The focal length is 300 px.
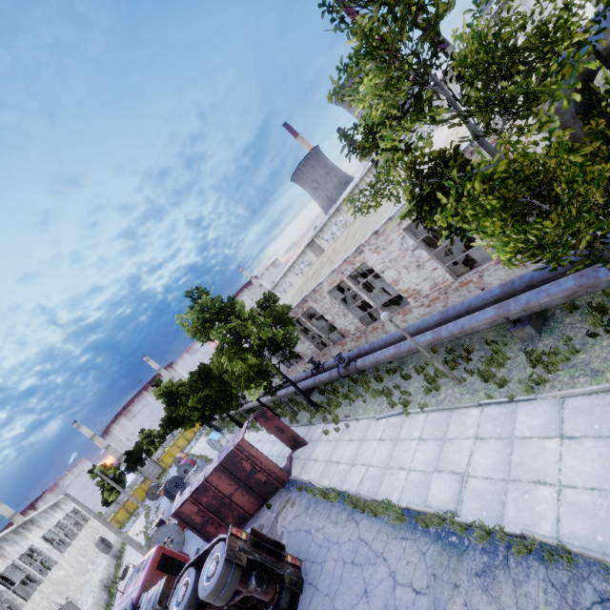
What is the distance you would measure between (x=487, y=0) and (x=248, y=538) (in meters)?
13.5

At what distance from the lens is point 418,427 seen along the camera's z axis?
10.0 meters

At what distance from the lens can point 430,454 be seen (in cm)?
882

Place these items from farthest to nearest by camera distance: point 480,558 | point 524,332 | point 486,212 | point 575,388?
point 524,332 > point 575,388 > point 480,558 > point 486,212

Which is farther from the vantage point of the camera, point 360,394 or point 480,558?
point 360,394

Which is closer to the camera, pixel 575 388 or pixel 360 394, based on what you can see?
pixel 575 388

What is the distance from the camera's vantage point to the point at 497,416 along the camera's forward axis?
792 cm

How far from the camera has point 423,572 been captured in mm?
6629

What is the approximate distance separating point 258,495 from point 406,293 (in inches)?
477

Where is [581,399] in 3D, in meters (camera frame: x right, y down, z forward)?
(5.91, 2.02, 6.51)

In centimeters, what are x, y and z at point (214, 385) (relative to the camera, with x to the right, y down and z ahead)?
(-609, 545, 2062)

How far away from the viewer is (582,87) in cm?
510

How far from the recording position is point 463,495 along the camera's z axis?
23.4 feet

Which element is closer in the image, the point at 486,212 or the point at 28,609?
the point at 486,212

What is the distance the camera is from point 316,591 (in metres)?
8.62

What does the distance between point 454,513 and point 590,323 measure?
5.53 m

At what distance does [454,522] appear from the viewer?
6.50 metres

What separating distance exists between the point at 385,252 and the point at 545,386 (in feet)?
25.8

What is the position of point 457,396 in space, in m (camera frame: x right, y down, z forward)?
(4.79, 2.87, 9.62)

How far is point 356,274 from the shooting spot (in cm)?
2019

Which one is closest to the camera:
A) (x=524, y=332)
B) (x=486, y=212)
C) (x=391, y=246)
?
(x=486, y=212)

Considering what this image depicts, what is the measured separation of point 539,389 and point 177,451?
66157 mm

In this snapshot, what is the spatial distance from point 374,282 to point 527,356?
21.3 meters
